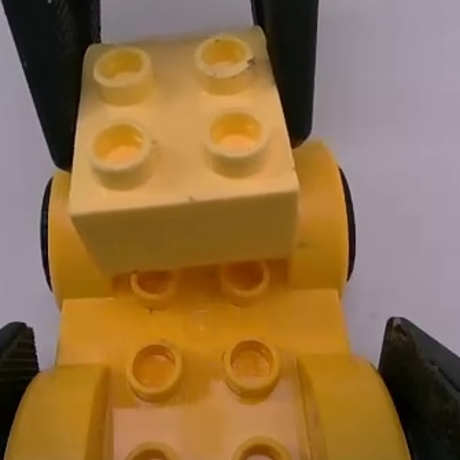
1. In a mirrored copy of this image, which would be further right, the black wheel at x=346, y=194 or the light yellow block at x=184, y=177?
The light yellow block
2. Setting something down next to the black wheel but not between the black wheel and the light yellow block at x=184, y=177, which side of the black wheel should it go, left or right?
Right
